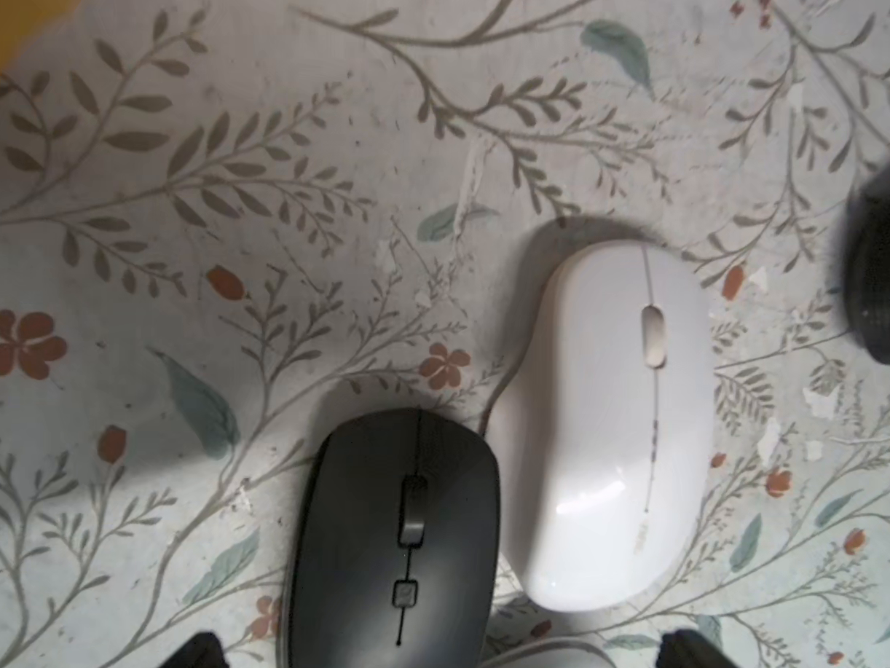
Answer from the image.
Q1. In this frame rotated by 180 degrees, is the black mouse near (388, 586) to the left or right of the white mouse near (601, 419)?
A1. right

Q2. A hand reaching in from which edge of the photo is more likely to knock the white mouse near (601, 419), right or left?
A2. right

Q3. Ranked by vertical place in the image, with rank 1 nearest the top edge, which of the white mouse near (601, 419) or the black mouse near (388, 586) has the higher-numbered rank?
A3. the black mouse

